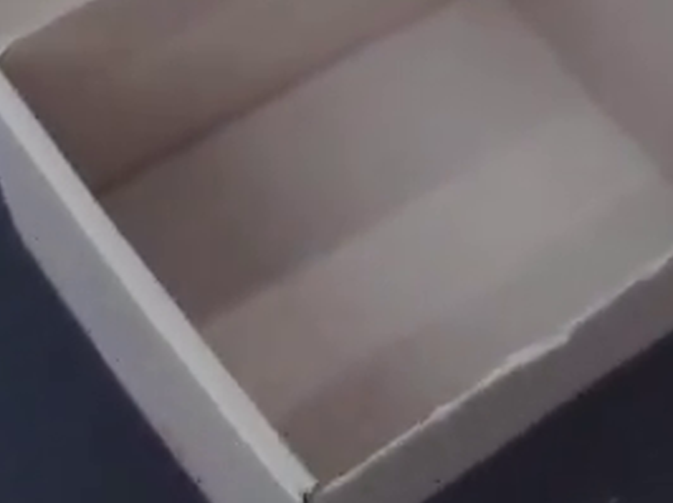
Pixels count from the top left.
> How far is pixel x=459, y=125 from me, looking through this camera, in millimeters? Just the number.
409
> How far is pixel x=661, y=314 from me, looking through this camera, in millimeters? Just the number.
351
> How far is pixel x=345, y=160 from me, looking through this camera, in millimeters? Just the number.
400
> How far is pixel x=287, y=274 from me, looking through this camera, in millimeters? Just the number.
382
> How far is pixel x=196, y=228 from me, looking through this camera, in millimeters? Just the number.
386
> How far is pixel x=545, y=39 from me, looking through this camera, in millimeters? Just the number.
423
